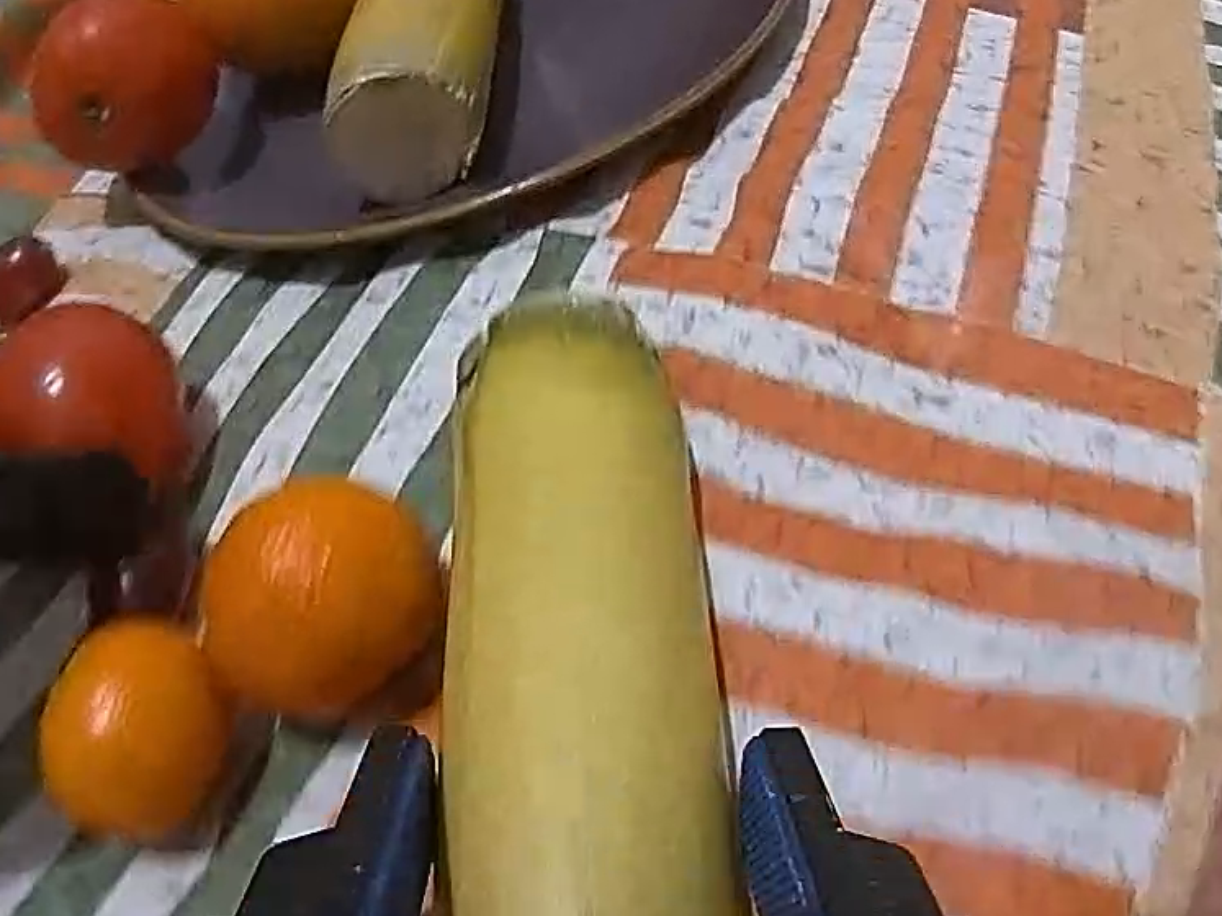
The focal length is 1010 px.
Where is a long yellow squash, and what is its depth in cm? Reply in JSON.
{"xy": [586, 889], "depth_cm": 10.5}
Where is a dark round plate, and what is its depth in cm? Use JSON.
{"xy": [622, 46], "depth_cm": 23.4}
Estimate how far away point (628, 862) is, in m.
0.107
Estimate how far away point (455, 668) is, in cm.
13.3
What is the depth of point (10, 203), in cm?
27.1
